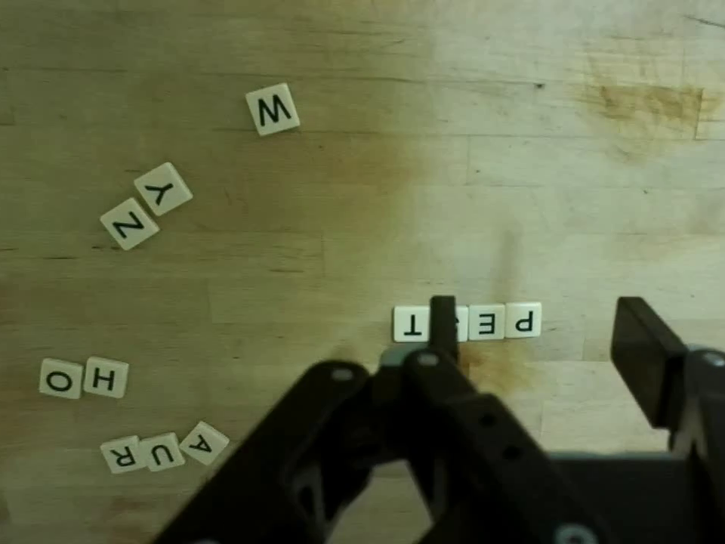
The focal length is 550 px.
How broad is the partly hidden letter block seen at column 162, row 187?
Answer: 2 cm
